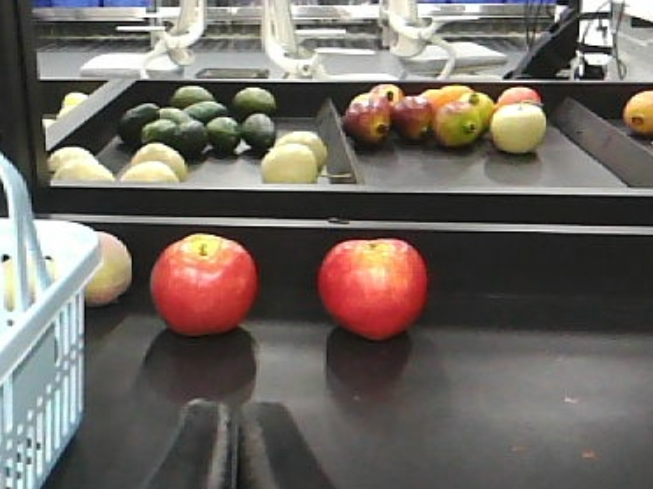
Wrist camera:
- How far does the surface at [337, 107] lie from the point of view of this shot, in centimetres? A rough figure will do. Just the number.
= 165
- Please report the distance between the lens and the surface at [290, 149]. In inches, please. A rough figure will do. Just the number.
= 44
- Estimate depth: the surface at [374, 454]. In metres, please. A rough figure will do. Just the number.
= 0.62
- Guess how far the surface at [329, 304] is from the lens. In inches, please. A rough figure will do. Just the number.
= 31
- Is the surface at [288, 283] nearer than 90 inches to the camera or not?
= Yep.
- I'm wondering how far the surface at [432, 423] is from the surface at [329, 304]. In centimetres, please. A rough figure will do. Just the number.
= 16
